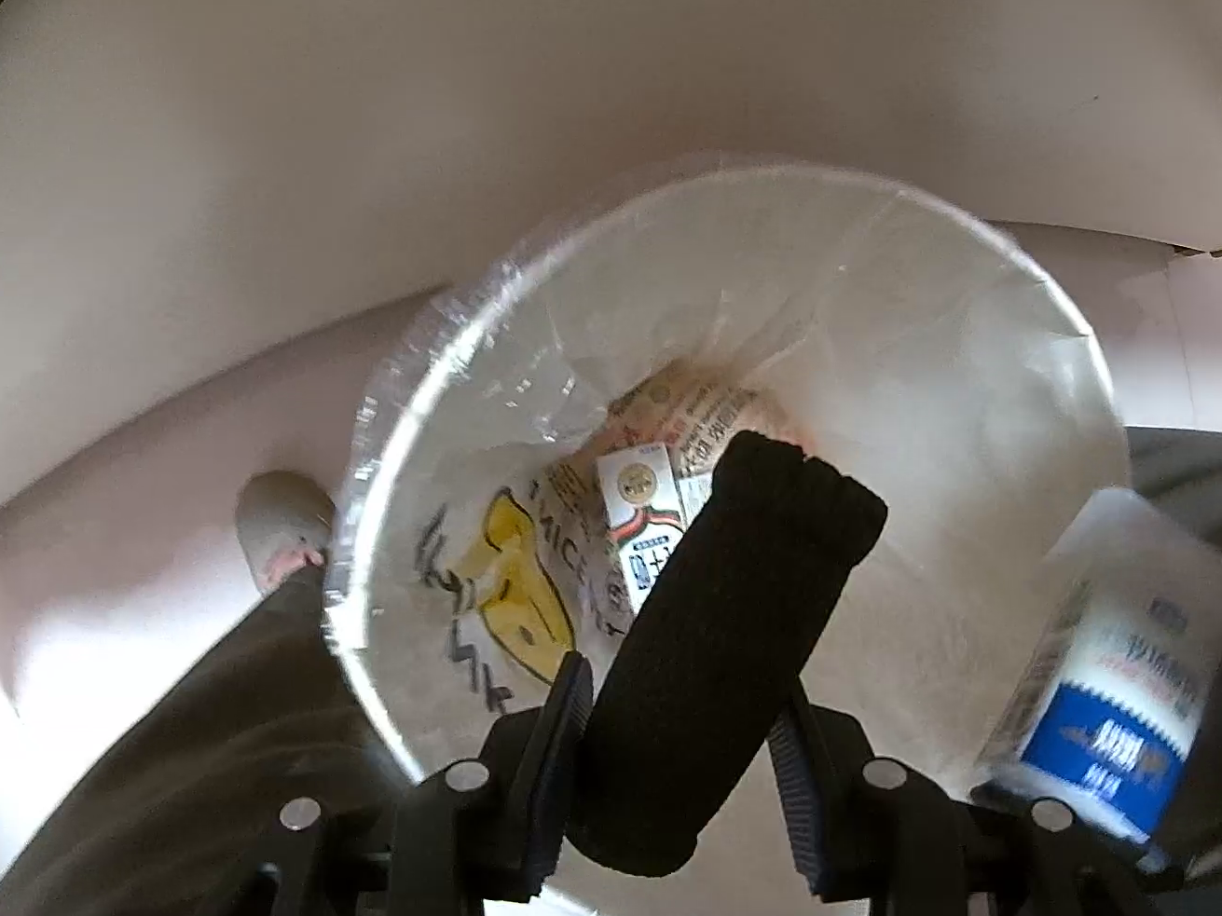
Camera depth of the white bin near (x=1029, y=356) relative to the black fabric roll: farther.
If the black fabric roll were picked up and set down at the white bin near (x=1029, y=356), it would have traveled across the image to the right.
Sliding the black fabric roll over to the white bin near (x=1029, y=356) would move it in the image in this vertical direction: up.
